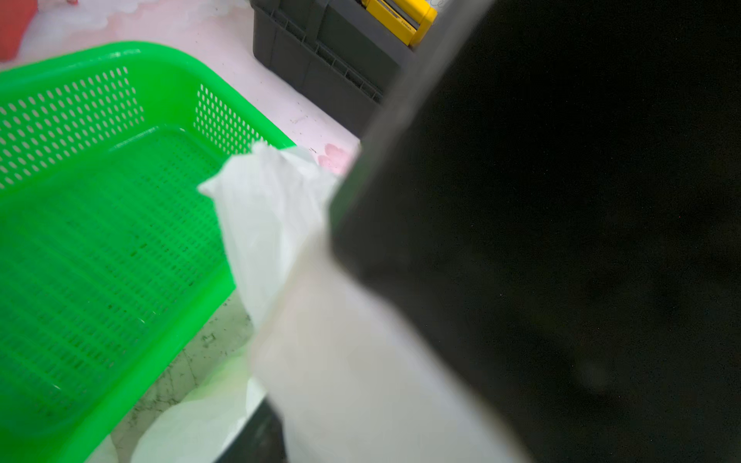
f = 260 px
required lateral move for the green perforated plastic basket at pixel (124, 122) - left
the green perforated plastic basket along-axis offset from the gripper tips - 11 inches
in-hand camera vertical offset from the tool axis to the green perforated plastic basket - up: 2 inches
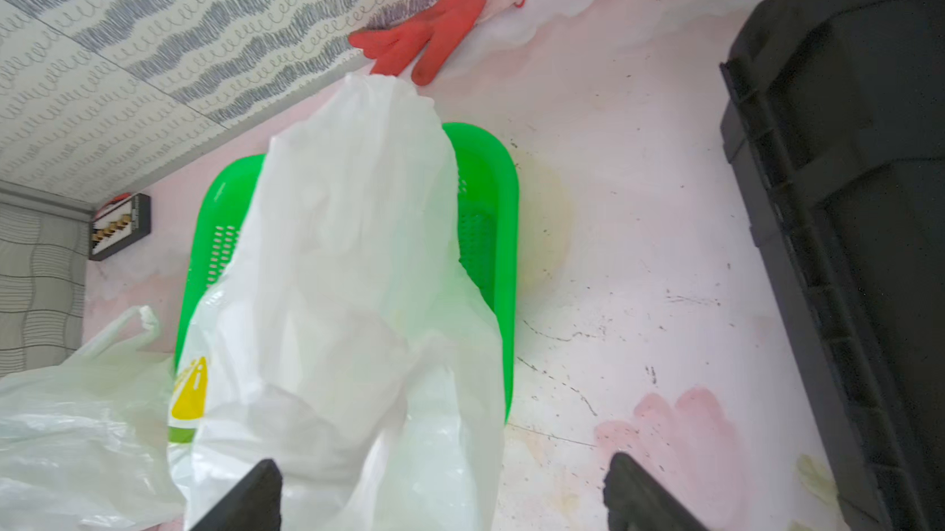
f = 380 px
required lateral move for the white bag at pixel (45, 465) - left
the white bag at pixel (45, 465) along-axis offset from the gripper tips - 6 inches
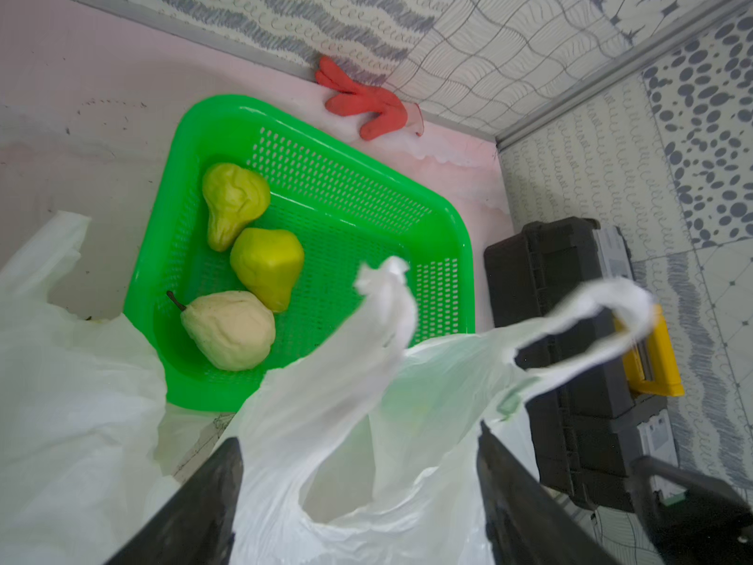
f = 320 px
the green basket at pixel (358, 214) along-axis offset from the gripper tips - 14 inches
